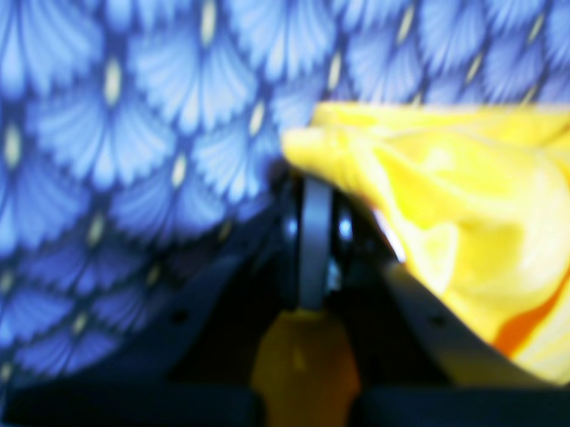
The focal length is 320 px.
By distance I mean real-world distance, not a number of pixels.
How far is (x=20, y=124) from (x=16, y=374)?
0.294ft

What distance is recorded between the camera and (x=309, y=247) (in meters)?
0.100

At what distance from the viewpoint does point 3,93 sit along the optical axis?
0.081 m

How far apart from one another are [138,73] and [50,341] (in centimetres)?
9.6

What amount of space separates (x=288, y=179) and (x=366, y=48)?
0.051 metres

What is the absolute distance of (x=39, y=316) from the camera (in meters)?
0.111

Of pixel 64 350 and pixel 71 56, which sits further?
pixel 64 350

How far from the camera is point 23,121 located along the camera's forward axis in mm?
85

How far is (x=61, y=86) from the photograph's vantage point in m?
0.084

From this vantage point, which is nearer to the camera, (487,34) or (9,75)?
(9,75)

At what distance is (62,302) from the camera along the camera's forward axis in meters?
0.111

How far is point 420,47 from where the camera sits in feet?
0.365

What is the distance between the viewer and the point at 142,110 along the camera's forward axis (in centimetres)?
9.2

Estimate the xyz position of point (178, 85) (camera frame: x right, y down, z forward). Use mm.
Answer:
(-29, -36, 92)

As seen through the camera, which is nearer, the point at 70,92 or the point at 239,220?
the point at 70,92

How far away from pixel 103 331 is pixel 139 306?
0.051 ft

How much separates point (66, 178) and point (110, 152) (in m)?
0.014

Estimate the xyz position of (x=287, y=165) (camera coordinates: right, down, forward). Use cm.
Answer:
(0.1, -1.7, 11.2)

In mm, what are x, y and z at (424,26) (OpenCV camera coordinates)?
(48, -65, 108)

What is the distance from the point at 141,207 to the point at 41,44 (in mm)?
47

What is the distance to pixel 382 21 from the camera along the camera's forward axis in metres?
0.103
